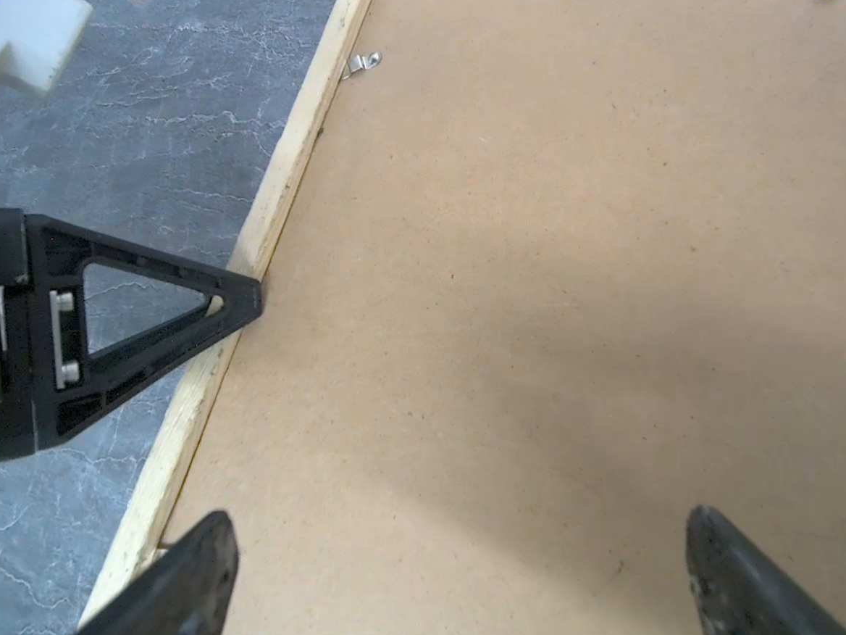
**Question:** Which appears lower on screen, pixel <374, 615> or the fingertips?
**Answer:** pixel <374, 615>

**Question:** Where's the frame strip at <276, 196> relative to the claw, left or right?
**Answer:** left

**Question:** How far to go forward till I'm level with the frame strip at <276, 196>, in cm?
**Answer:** about 15.5 centimetres

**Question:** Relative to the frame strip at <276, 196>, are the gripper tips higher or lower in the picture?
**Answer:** lower

